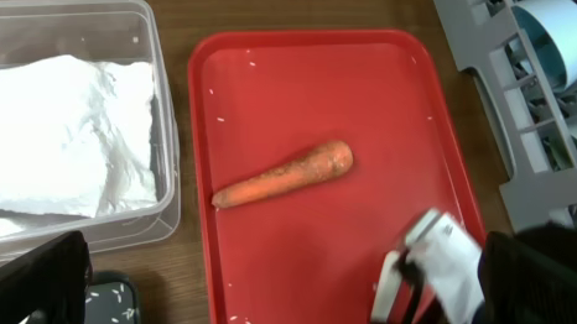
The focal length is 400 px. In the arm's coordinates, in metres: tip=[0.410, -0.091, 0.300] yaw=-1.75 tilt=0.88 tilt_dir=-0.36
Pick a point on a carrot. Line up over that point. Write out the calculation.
Carrot: at (327, 162)
Where the gripper would land: (216, 273)
Error right in the picture ~ 0.100 m
Error up in the picture ~ 0.103 m
Picture right, in the arm's axes = (cos(yaw), sin(yaw)) = (cos(-1.75), sin(-1.75)) = (-0.178, -0.984)
Picture up, in the arm's axes = (-sin(yaw), cos(yaw)) = (0.984, -0.178)
Move = error right * picture right + error up * picture up = 0.100 * (-0.178, -0.984) + 0.103 * (0.984, -0.178) = (0.084, -0.117) m
Target = tip + move = (0.410, -0.091) + (0.084, -0.117) = (0.494, -0.208) m
Distance to move = sqrt(0.084**2 + (-0.117)**2) = 0.144 m
Already lined up (within 0.02 m)? 0.144 >= 0.02, so no
